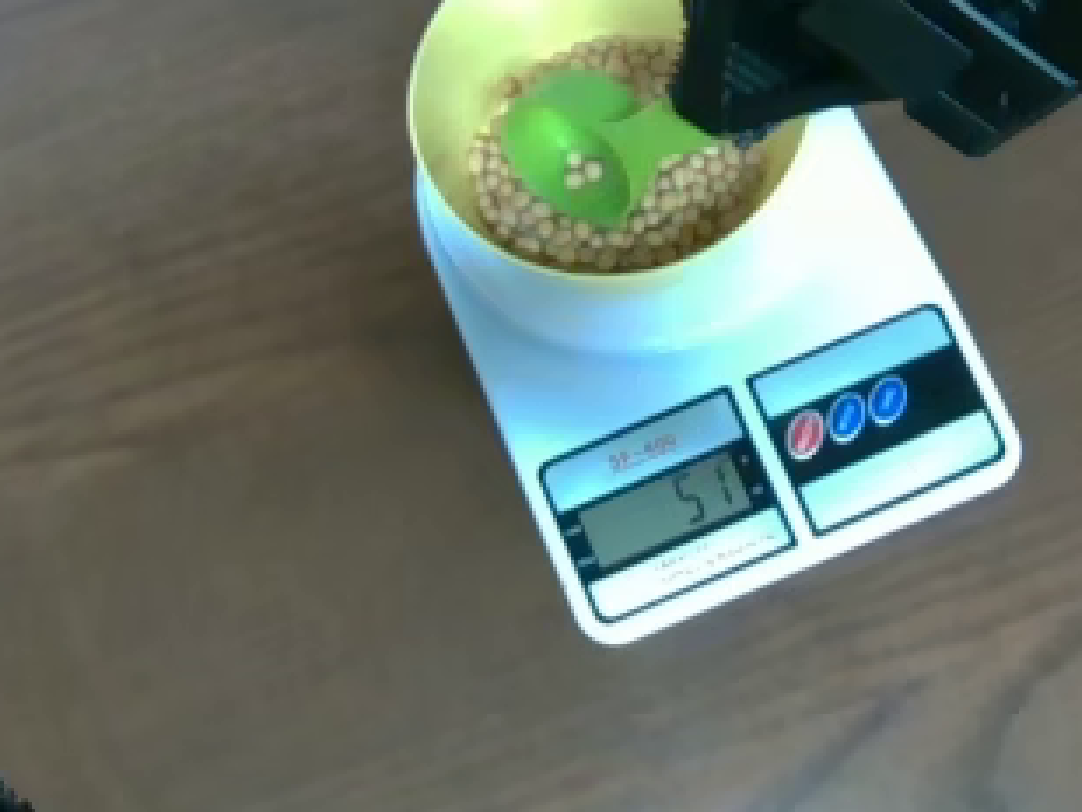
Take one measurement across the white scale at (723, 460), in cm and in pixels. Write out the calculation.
Actual size ≈ 15.0 cm
Opposite edges: (502, 429), (931, 257)
Apparent size = √((931 - 502)² + (429 - 257)²) = 462 px
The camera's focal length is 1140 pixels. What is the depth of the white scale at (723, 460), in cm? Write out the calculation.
Distance from the camera = focal length × actual size / apparent size = 1140 × 15.0 / 462 = 37.0 cm
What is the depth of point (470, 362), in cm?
39.9
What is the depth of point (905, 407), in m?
0.363
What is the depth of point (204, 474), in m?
0.397
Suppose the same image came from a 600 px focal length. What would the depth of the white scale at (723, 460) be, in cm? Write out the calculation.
Distance from the camera = focal length × actual size / apparent size = 600 × 15.0 / 462 = 19.5 cm
